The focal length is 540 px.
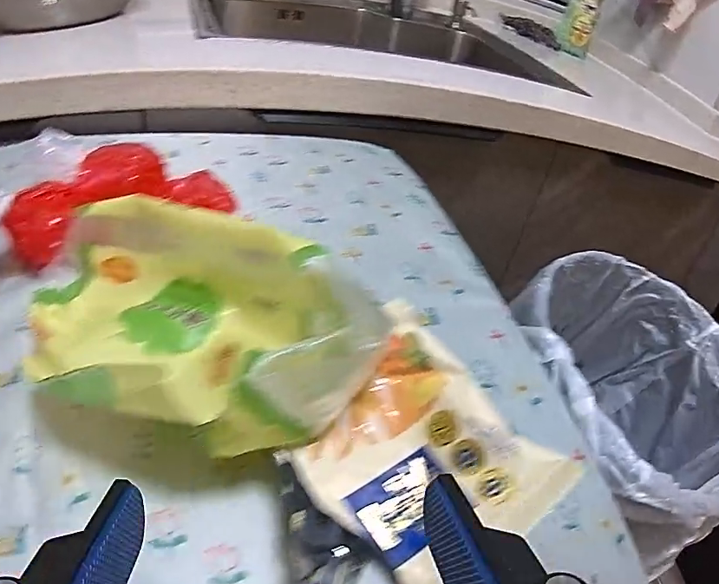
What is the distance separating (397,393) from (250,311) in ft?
0.256

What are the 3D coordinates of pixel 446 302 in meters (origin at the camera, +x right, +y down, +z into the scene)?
(0.059, 0.006, 0.359)

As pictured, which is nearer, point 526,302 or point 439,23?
point 526,302

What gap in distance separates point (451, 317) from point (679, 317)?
0.275m

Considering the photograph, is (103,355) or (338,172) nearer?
(103,355)

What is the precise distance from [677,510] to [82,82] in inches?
22.80

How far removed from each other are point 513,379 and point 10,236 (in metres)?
0.328

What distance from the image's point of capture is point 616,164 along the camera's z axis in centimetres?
70.5

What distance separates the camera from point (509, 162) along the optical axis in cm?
65.0

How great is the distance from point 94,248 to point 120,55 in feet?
1.045

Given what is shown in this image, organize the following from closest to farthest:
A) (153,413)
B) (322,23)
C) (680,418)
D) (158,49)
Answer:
(153,413) < (680,418) < (158,49) < (322,23)

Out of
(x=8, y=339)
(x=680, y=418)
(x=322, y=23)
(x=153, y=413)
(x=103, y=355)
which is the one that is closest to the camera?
(x=153, y=413)

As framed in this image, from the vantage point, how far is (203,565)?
0.633ft

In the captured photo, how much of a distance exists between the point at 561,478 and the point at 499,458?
2.9 cm

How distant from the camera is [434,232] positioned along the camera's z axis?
42.5 cm

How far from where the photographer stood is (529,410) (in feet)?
0.981

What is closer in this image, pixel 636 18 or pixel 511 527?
pixel 511 527

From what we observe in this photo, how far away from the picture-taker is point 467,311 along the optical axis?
0.356 meters

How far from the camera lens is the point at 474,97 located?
560 mm

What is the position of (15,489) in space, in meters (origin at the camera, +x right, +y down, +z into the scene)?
(-0.154, 0.088, 0.193)

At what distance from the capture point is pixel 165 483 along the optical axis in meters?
0.217

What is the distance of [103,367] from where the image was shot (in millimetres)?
174

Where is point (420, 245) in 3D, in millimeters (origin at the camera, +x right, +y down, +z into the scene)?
(47, -36, 407)
